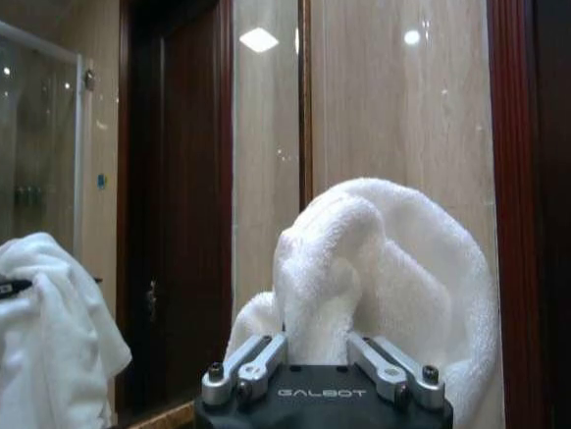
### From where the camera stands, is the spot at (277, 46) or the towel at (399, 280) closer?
the towel at (399, 280)

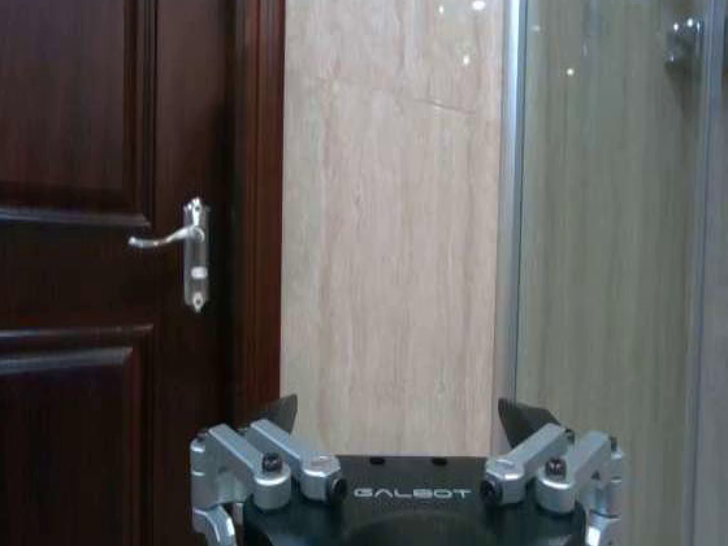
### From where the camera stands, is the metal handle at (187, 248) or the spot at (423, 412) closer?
the metal handle at (187, 248)

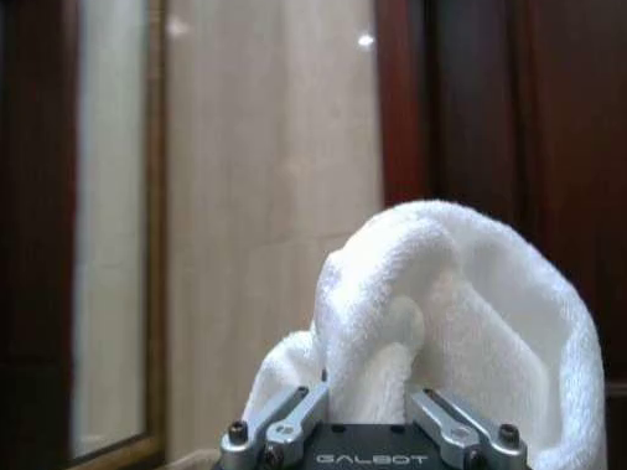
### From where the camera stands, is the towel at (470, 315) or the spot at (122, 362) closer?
the towel at (470, 315)

